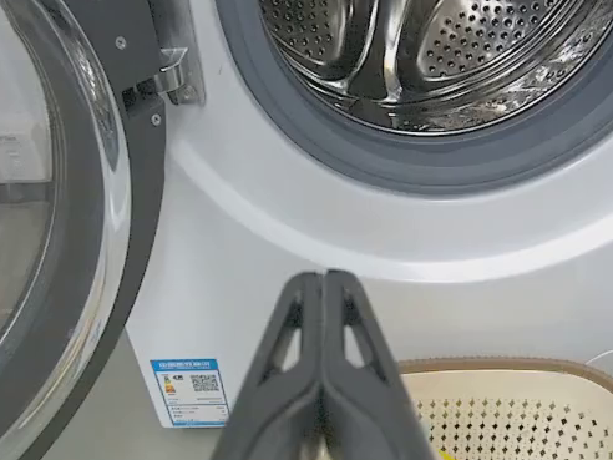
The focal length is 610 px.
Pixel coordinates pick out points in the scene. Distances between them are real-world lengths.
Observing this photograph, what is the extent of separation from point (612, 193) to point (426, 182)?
153 mm

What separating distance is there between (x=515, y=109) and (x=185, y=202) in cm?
28.5

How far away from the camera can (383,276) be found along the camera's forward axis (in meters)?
0.531

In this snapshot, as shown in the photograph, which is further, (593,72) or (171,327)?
(171,327)

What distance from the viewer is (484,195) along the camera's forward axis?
500mm

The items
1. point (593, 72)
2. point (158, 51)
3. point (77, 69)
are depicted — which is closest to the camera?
point (77, 69)

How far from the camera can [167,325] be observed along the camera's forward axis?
0.579 metres

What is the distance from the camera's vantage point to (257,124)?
0.477m

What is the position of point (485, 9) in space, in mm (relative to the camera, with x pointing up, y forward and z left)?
(275, 756, -222)

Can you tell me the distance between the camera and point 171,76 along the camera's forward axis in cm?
42.6

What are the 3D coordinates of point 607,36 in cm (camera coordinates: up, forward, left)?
(15.1, 46.5, -23.4)

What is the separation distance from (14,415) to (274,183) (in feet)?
0.882

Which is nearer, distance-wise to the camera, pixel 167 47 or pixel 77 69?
pixel 77 69

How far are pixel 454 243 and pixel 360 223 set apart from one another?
84mm

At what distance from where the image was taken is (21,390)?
31.7 cm

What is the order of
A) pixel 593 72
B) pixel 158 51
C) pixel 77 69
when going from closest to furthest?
pixel 77 69, pixel 158 51, pixel 593 72

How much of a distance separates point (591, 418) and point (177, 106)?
45.9 centimetres

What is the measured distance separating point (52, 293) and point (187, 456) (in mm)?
386

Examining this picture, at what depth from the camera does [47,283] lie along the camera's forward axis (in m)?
0.366

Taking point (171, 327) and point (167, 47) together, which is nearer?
point (167, 47)

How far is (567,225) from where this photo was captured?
19.91 inches

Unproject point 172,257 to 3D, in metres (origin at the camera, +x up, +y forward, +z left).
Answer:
(-0.025, 0.531, 0.117)

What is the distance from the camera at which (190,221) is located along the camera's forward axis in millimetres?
508
